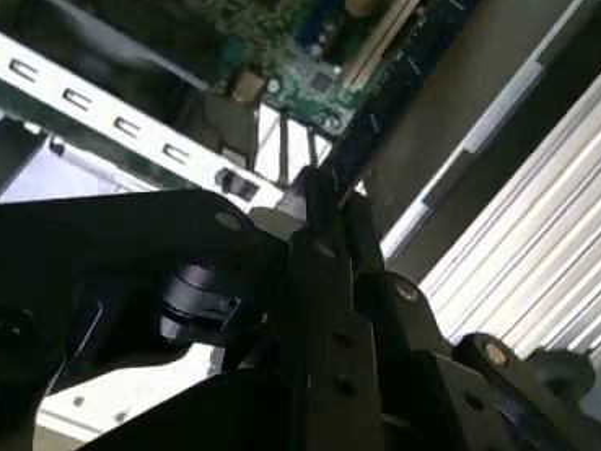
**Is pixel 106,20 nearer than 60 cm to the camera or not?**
Yes.

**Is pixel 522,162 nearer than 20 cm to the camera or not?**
No.

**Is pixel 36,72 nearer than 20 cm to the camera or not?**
No.

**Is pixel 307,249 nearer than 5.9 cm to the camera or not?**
No.

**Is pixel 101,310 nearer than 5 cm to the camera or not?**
No.

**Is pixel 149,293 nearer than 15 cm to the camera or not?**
Yes.

